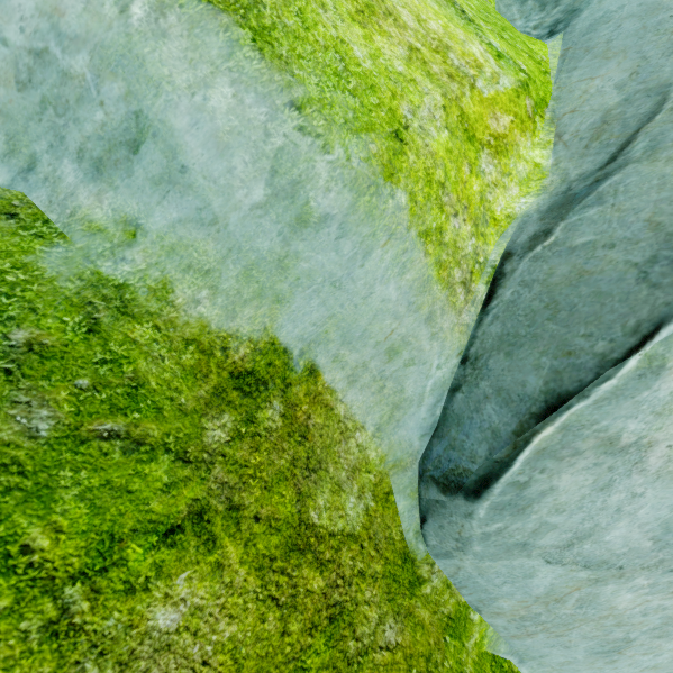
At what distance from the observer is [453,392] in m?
1.49

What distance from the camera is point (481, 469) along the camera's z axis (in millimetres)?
1299

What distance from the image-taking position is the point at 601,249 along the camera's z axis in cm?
131

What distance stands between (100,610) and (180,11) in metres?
1.44

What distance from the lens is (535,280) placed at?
1430mm

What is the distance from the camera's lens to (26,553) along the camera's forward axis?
802 millimetres

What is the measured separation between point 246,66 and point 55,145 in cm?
57

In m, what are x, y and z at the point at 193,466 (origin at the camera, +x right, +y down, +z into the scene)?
(-0.41, 0.37, 1.04)

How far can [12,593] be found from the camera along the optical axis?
2.55 ft

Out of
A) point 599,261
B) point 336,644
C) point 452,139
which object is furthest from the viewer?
point 452,139

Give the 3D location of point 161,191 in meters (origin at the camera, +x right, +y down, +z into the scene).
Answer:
(-0.50, -0.41, 1.03)

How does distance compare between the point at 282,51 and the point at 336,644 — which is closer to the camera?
the point at 282,51

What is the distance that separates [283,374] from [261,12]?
3.55ft

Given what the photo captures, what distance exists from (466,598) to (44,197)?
6.98 ft

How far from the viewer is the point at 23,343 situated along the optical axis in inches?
35.7

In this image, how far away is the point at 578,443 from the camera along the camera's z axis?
1.17 meters

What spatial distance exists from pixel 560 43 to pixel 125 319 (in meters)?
3.03

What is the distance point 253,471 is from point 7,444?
2.00 ft

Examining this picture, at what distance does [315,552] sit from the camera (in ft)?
3.97

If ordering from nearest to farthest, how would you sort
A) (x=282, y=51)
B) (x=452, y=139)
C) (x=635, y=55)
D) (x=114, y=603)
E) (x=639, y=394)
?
1. (x=114, y=603)
2. (x=282, y=51)
3. (x=639, y=394)
4. (x=452, y=139)
5. (x=635, y=55)

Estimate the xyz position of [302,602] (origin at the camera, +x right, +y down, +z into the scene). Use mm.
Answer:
(-103, 826, 1136)

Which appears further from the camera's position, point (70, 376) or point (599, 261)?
point (599, 261)

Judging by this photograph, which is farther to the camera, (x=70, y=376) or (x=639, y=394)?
(x=639, y=394)
